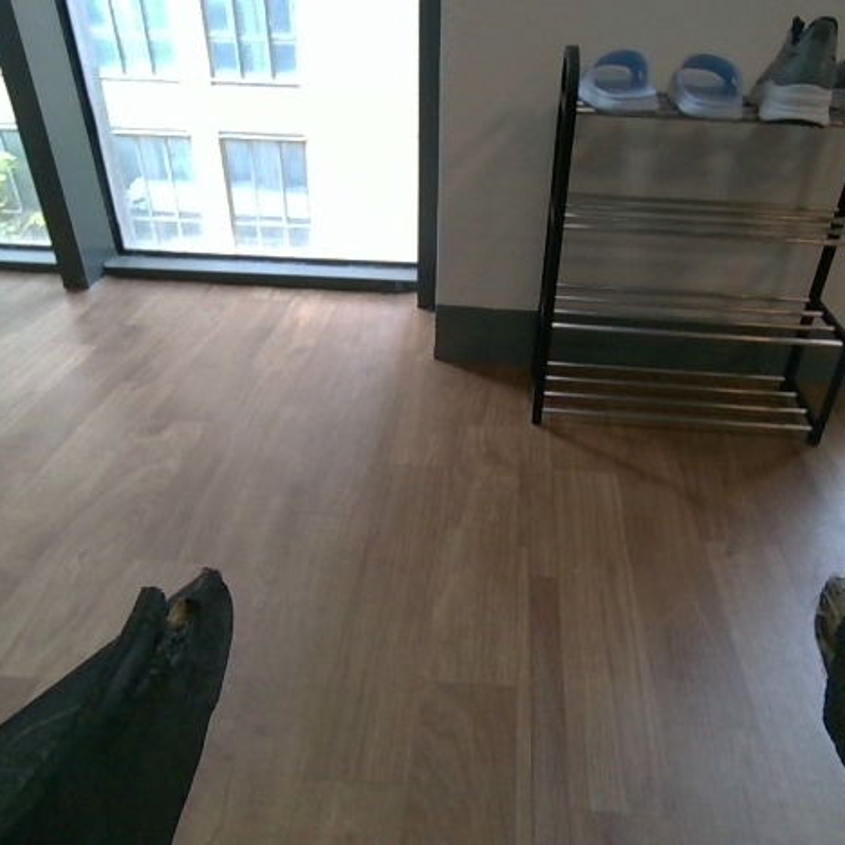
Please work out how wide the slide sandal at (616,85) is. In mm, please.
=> 102
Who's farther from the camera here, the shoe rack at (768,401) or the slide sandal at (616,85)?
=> shoe rack
